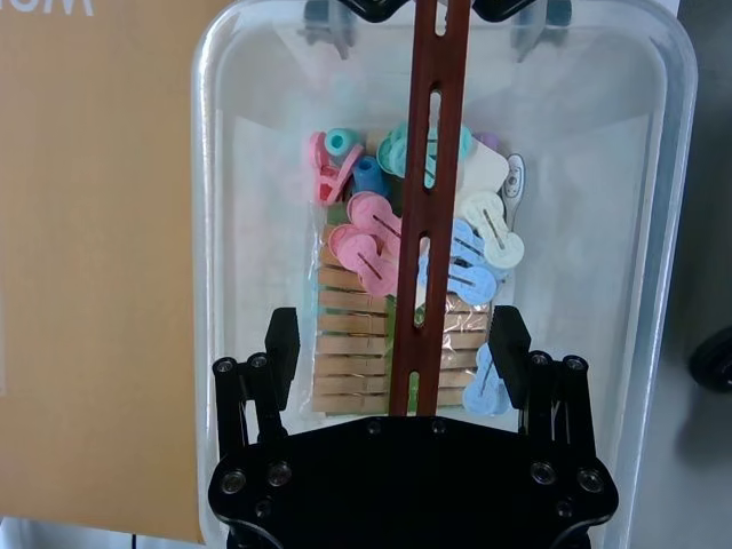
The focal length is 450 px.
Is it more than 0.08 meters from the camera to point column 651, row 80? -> yes
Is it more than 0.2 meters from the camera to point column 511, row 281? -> yes
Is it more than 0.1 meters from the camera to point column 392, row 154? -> yes
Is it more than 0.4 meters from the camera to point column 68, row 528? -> yes
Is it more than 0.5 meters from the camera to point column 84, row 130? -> no
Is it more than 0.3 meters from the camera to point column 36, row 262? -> yes
